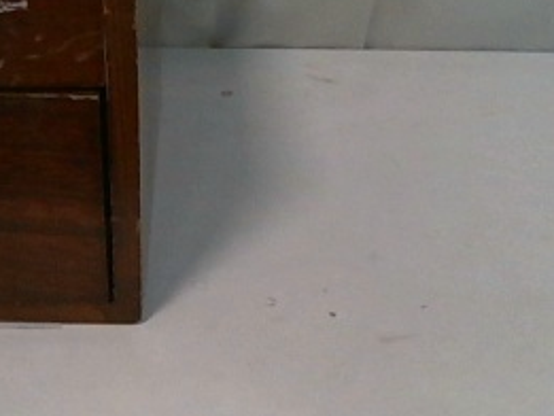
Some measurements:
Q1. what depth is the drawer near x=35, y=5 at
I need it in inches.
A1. The depth is 11.7 in.

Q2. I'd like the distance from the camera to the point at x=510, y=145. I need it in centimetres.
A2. The depth is 57.3 cm.

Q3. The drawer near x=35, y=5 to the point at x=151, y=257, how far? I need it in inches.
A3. approx 6.7 in

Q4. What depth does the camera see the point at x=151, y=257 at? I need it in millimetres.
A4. Approximately 434 mm.

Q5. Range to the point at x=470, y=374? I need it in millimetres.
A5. I'd say 381 mm.

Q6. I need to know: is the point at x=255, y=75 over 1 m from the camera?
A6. No

